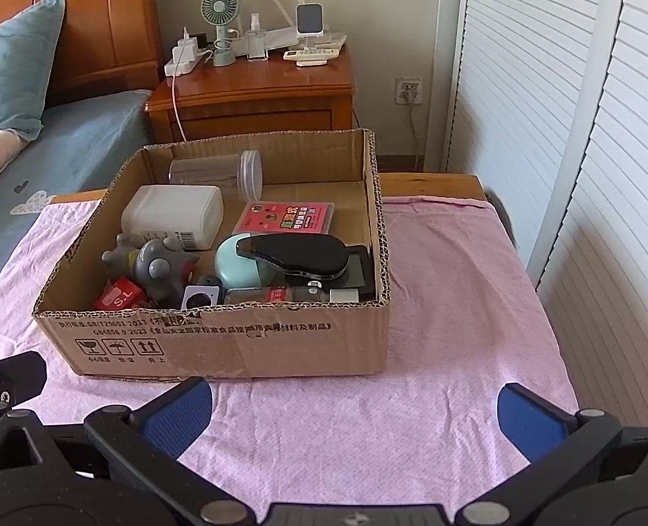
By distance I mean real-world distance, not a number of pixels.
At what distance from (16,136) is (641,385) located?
4.080ft

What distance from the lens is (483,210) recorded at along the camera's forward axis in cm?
45.2

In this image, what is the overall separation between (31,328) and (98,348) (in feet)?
0.454

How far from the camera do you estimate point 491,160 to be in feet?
3.328

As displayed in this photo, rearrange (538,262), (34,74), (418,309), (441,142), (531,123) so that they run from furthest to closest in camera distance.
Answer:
1. (441,142)
2. (34,74)
3. (531,123)
4. (538,262)
5. (418,309)

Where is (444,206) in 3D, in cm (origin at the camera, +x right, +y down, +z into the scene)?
(12.6, -6.0, 45.4)

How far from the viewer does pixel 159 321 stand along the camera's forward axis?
0.876 feet

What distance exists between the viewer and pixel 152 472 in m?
0.066

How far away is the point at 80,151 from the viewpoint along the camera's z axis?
2.651 feet

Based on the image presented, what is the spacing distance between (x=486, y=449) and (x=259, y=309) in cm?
17.2

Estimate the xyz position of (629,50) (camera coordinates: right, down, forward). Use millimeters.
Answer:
(355, -259, 391)

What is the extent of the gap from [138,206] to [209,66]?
0.824 m

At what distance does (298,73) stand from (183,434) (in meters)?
0.987

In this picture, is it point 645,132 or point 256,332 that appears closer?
point 256,332

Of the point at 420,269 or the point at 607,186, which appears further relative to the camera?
the point at 607,186

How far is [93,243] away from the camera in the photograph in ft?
1.164

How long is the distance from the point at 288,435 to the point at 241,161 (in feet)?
0.859

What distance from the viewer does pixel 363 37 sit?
1.201 m

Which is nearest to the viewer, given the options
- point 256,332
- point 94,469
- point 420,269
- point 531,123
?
point 94,469

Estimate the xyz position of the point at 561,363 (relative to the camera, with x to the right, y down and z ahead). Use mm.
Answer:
(185, 78, 307)

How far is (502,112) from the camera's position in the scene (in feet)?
2.988

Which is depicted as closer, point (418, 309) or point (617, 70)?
point (418, 309)

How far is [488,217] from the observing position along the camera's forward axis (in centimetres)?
43.9
